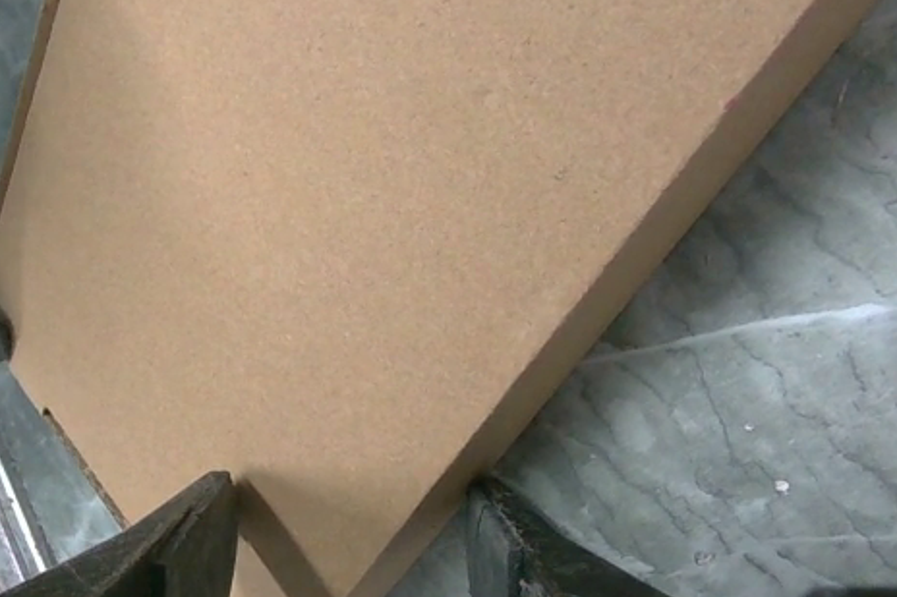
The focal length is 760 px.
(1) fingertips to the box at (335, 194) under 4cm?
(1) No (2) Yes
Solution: 1
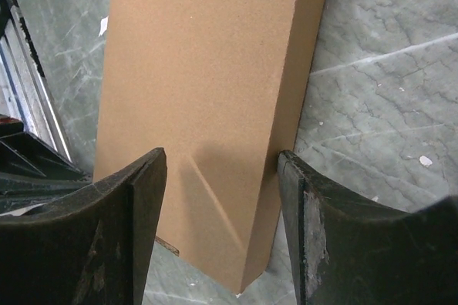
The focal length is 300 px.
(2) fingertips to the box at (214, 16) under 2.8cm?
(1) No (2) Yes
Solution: 1
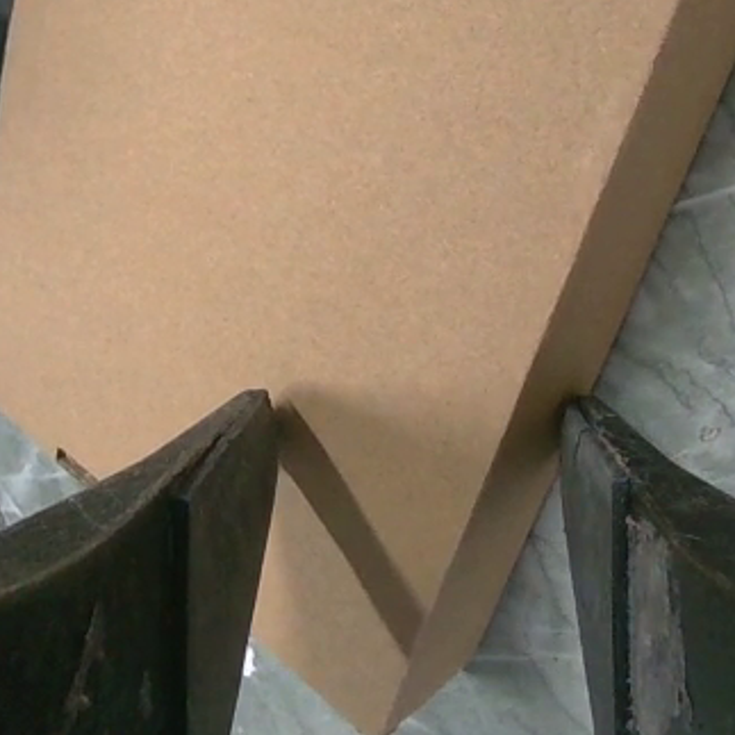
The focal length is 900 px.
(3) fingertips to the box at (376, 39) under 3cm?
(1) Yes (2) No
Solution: 2
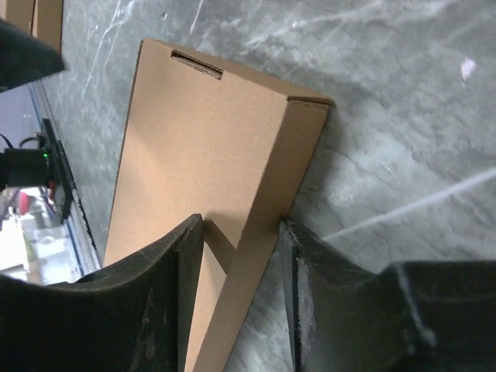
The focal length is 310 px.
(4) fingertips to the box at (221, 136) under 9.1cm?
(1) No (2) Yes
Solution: 2
